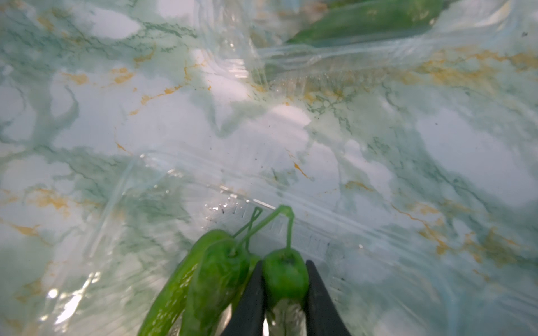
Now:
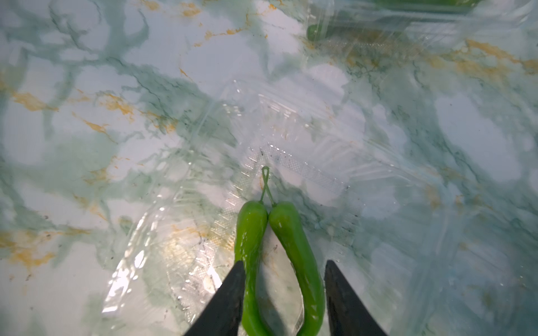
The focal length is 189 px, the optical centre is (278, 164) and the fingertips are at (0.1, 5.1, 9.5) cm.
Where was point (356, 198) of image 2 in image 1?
[340, 258]
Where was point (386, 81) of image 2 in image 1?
[355, 112]
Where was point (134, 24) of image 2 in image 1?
[61, 103]
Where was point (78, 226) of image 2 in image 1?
out of view
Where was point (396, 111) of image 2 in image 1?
[372, 144]
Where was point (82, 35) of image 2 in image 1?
[6, 126]
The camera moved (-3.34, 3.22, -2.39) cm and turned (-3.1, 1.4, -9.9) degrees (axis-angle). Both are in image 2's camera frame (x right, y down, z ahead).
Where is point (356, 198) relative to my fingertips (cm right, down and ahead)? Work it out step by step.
Match in image 1: (340, 258)
Lens distortion: small
Without the rotation = (340, 258) rotated by (3.1, -1.4, 9.9) degrees = (318, 254)
Disparity in y = 254 − 198 = 56 px
Pixels from centre = 254 − 164 = 90 px
Depth = (focal length × move down − pixels from centre × move ahead) ÷ disparity = (189 × 3.22 − 90 × (-2.39)) ÷ 56 = (608.58 − (-215.1)) ÷ 56 = 823.68 ÷ 56 = 14.7 cm
Right of the camera ≈ 6.0 cm
Down from the camera ≈ 2.5 cm
Offset = (right, down, depth) − fingertips = (6.0, 2.5, 14.7) − (0.1, 5.1, 9.5) = (5.9, -2.6, 5.2) cm
Would closing now pinch that exact spot? no
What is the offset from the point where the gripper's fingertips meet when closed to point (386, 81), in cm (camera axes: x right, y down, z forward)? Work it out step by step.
Match in image 1: (355, 112)
Lens distortion: small, but non-square pixels can throw off triangulation
Estimated depth ≈ 15.9 cm
Right of the camera ≈ 9.1 cm
Down from the camera ≈ -6.5 cm
Offset = (right, down, depth) − fingertips = (9.1, -6.5, 15.9) − (0.1, 5.1, 9.5) = (9.0, -11.6, 6.4) cm
Would closing now pinch that exact spot? no
